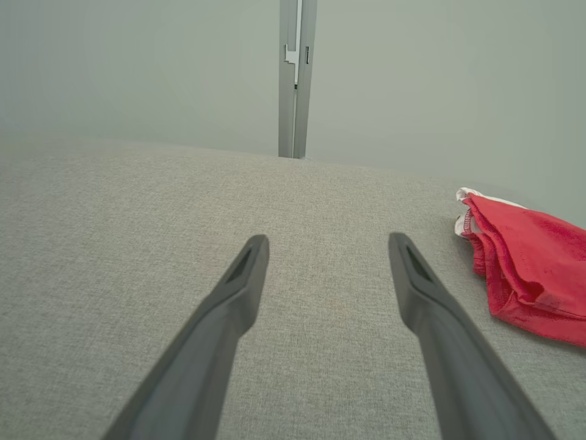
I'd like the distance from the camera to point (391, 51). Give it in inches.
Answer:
25.7 in.
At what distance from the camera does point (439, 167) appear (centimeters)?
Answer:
78.0 cm.
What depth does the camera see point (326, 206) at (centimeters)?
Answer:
34.8 cm.
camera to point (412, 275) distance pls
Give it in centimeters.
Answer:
8.3 cm.
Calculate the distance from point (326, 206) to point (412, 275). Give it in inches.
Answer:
10.5 in.
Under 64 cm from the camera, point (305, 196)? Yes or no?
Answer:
Yes.
